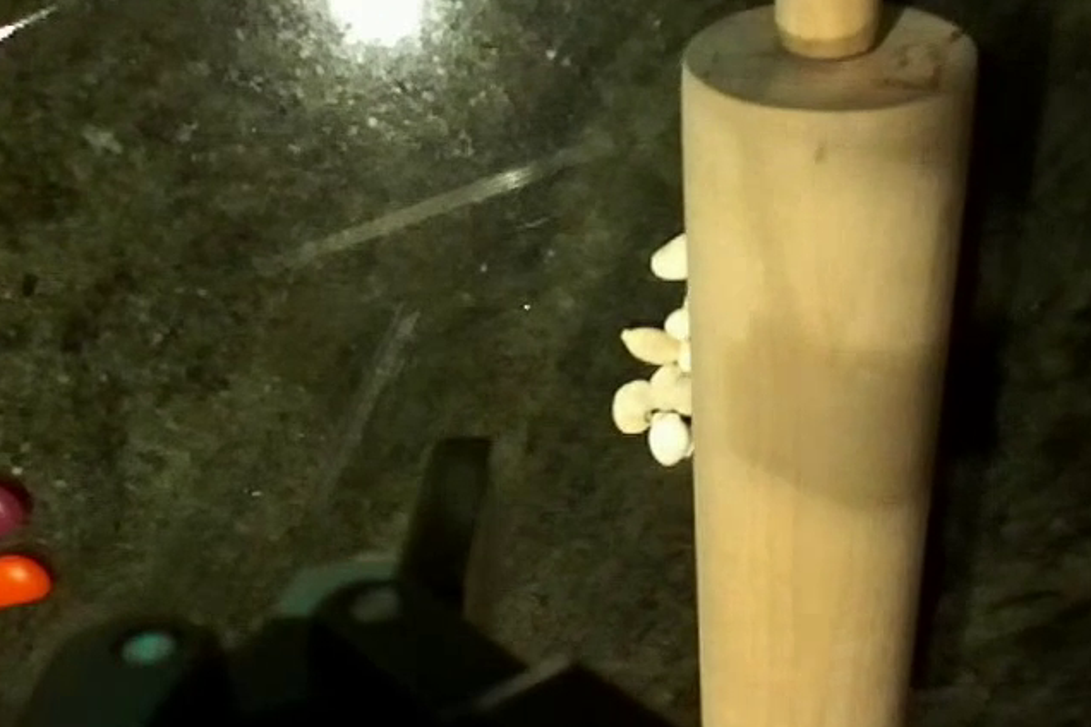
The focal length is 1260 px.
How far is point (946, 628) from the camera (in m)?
0.416
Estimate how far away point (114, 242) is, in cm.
38.0
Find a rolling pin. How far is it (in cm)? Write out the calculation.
Pixel: (829, 81)
Opposite edges: (690, 255), (956, 255)
Size in pixels = 956 − 690 = 266 px
True size ≈ 6.1 cm
Distance from the camera = focal length × true size / size in pixels = 1260 × 6.1 / 266 = 28.9 cm
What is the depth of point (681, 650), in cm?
44.8
